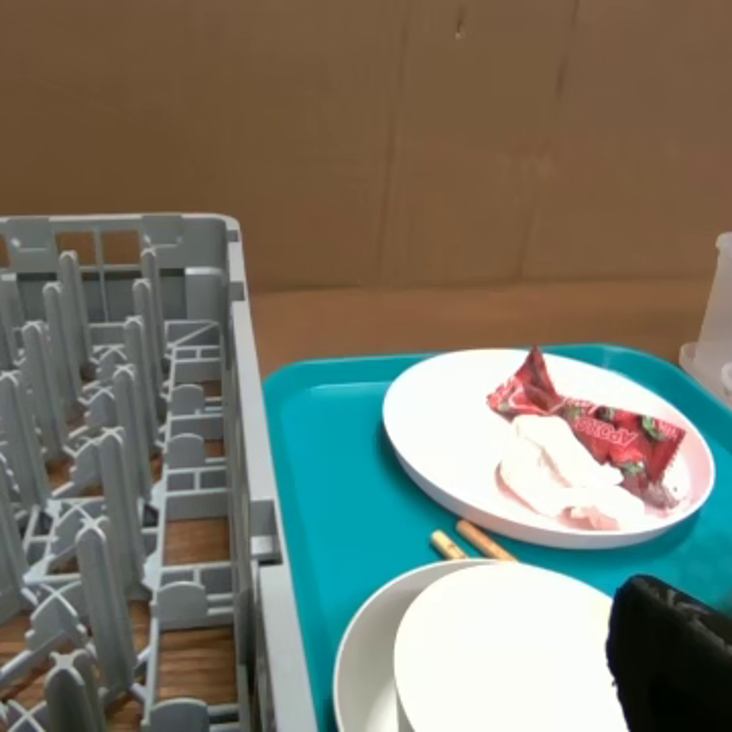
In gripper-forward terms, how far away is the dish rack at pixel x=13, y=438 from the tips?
200mm
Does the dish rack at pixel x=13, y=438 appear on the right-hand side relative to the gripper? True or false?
false
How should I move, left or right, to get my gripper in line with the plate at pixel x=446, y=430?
right
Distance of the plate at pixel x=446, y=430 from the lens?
405mm
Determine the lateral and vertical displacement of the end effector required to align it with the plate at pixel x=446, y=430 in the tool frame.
92mm to the right / 140mm down
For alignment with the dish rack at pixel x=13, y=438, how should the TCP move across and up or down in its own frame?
137mm to the left / 98mm down
